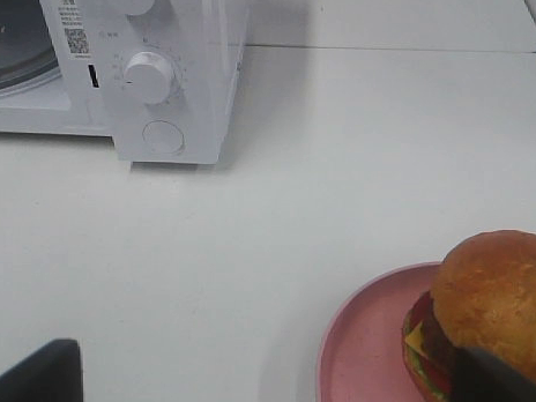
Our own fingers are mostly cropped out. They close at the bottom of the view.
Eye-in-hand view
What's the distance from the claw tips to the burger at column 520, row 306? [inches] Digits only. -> 7.2
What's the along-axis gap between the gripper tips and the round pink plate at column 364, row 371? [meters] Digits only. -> 0.209
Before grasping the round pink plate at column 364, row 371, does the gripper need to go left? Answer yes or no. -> No.
